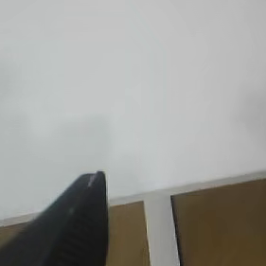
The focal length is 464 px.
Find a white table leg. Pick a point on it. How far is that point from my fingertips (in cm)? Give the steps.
Where the fingertips would meet: pixel (194, 205), depth: about 12.0 cm
White table leg: pixel (164, 254), depth: about 100.1 cm
Ahead = object depth - fingertip depth = 100.1 - 12.0 = 88.1 cm
Right of the fingertips: about -4.8 cm
Down from the fingertips: about 33.7 cm
Straight-line distance = sqrt(ahead^2 + right^2 + down^2) = sqrt(88.1^2 + (-4.8)^2 + 33.7^2) = 94.4 cm
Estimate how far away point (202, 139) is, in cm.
33.1
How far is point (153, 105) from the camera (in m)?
0.346
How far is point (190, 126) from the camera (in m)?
0.337
